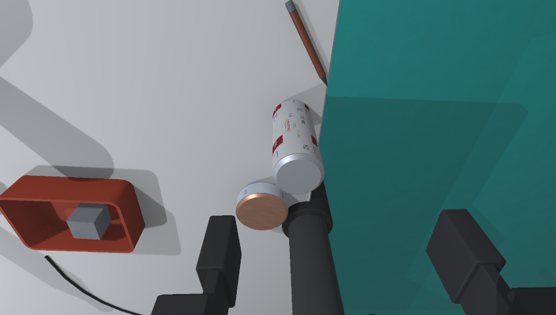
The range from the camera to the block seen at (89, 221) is 17.6 in.
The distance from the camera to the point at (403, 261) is 81.4 in.
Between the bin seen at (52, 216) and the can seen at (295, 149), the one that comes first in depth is the can.
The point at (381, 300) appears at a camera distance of 93.9 in.
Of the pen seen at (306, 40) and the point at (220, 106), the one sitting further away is the point at (220, 106).
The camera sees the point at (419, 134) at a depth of 56.7 in.
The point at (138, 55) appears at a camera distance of 13.5 in.
